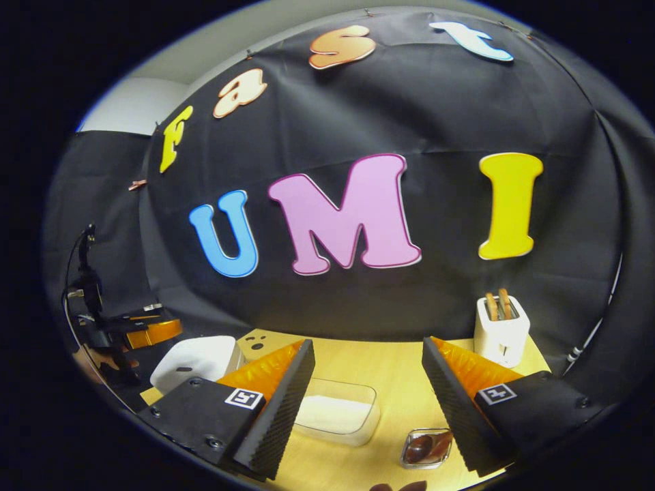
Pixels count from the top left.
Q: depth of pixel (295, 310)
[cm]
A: 73.1
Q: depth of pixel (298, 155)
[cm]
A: 51.3
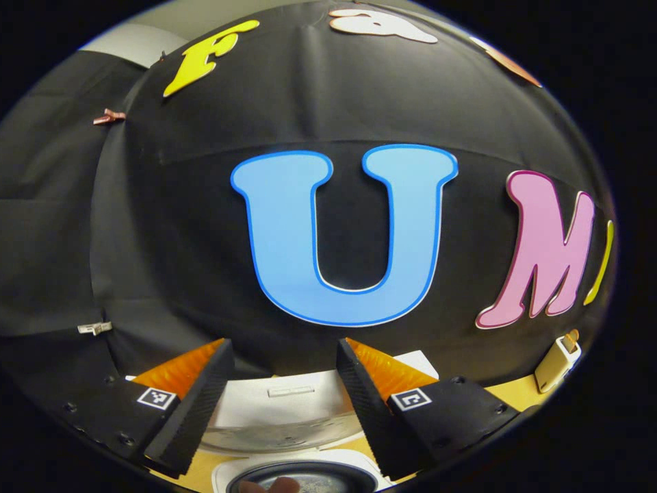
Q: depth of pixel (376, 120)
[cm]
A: 26.3
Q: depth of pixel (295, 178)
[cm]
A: 30.5
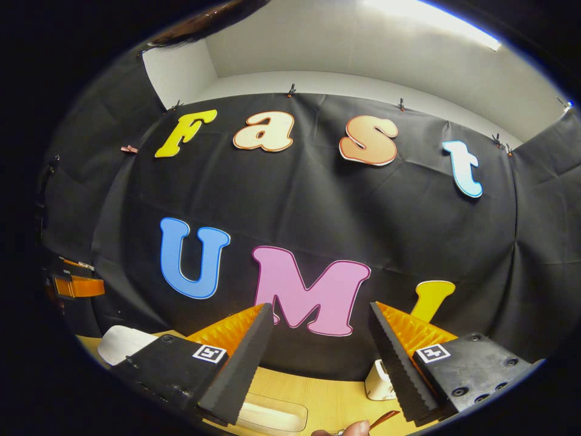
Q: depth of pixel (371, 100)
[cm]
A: 64.1
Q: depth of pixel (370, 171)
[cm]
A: 55.5
